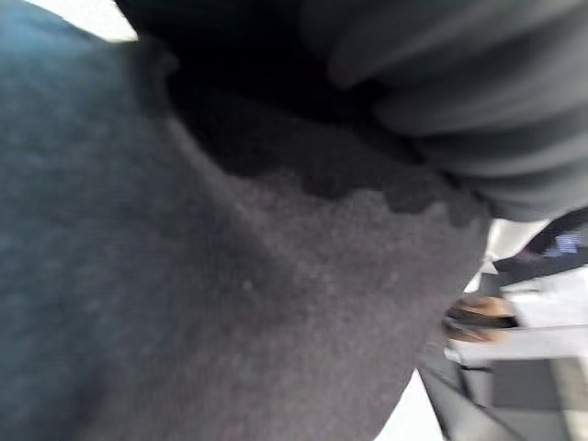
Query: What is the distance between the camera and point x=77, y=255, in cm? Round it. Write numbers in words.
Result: eight centimetres
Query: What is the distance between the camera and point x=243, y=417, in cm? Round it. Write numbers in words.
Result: nine centimetres
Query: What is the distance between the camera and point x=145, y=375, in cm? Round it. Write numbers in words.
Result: eight centimetres
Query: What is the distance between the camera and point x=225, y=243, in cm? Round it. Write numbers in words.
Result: ten centimetres
